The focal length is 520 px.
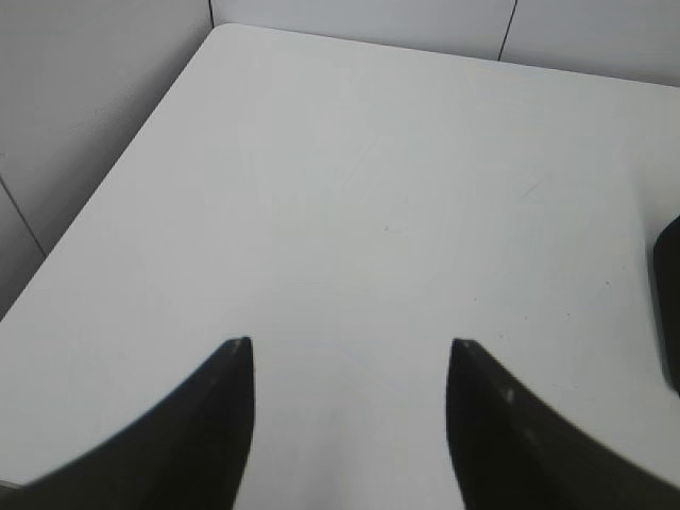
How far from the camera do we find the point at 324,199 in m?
0.46

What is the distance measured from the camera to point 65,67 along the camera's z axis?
432 mm

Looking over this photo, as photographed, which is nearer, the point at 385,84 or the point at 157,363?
the point at 157,363

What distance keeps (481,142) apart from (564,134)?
96 millimetres

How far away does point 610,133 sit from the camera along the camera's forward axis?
564mm

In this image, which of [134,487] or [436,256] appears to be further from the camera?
[436,256]

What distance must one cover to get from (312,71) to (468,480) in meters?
0.56

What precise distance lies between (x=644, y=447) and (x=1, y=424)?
0.38 metres

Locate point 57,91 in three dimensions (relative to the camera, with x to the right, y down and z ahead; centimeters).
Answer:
(-23.2, -12.1, 42.9)

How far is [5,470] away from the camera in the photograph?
0.936 ft

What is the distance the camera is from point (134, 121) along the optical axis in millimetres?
539

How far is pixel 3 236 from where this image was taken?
0.40 meters

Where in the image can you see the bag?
[669,307]

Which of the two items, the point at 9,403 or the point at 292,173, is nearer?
the point at 9,403

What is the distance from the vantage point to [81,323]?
0.35 metres

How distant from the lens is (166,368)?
335mm

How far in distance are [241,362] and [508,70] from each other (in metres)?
0.63

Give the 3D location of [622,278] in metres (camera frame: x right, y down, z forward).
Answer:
(0.222, 0.031, 0.419)
